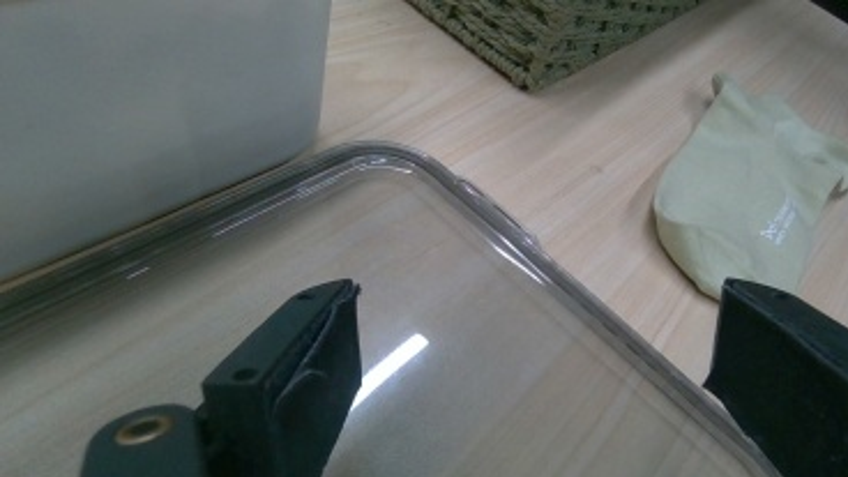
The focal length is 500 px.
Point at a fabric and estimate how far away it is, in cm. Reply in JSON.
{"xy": [759, 169], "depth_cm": 26.4}
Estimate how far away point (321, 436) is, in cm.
7.9
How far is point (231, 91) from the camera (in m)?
0.134
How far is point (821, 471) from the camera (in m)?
0.072
